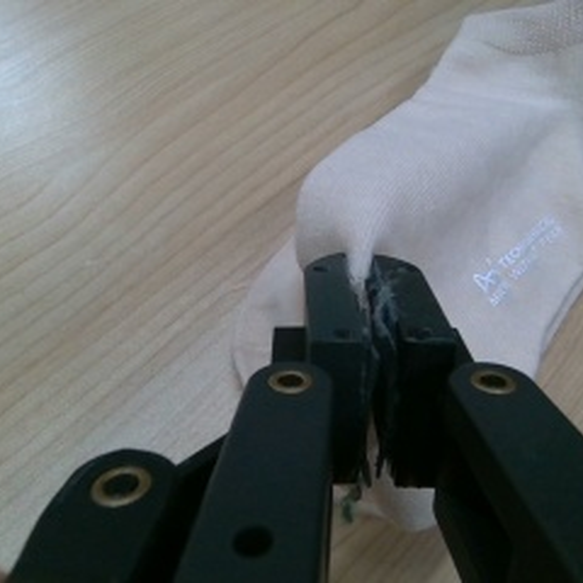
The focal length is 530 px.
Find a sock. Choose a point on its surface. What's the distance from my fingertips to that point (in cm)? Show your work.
Where the fingertips would meet: pixel (351, 326), depth ~ 11.4 cm
Sock: pixel (557, 127), depth ~ 17.7 cm
Ahead = object depth - fingertip depth = 17.7 - 11.4 = 6.3 cm
Right of the fingertips ~ 7.5 cm
Down from the fingertips ~ -6.3 cm
Distance = sqrt(ahead**2 + right**2 + down**2) = sqrt(6.3**2 + 7.5**2 + (-6.3)**2) = 11.6 cm
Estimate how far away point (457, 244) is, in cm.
14.4
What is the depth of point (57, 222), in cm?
16.1
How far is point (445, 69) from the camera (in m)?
0.187
